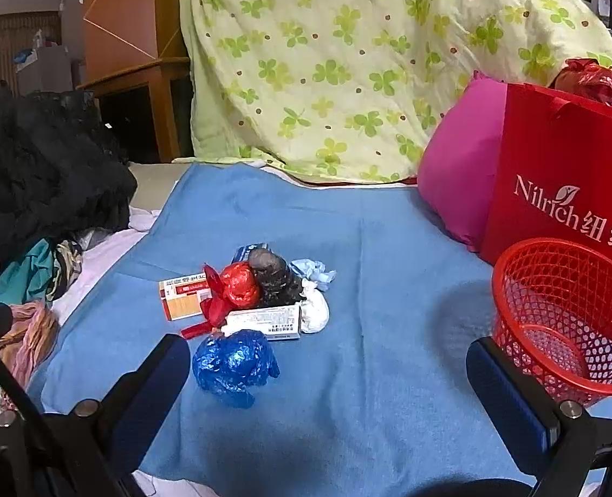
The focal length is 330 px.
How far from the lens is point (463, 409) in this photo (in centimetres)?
32.0

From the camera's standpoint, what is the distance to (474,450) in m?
0.276

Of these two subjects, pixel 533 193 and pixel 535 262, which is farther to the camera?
pixel 533 193

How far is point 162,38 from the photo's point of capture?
93.7 centimetres

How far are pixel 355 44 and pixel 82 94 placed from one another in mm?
1019

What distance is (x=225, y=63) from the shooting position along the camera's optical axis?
1.035 meters

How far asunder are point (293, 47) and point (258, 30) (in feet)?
0.503

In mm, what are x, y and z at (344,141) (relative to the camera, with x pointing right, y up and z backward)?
(123, 353, -1047)

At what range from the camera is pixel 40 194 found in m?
0.619

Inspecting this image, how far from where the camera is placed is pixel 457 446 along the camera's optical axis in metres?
0.283

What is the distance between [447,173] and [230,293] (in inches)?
19.18

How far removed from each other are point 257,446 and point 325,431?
7.6cm

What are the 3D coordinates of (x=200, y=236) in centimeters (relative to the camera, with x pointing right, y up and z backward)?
(-24.3, 2.7, -73.5)

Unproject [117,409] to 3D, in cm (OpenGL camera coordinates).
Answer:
(-4.8, -4.0, -6.6)

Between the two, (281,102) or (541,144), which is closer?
(541,144)

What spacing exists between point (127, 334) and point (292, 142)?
0.789 metres

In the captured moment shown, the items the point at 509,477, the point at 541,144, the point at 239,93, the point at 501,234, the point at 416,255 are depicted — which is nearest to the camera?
the point at 509,477

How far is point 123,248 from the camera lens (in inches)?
28.65

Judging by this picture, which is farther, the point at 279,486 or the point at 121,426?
the point at 279,486

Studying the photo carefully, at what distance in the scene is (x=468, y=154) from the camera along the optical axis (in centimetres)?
58.0

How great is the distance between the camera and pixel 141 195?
36.03 inches

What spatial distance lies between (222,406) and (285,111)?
3.157 ft

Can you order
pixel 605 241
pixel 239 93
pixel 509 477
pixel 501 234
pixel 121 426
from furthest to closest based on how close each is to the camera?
1. pixel 239 93
2. pixel 501 234
3. pixel 605 241
4. pixel 509 477
5. pixel 121 426
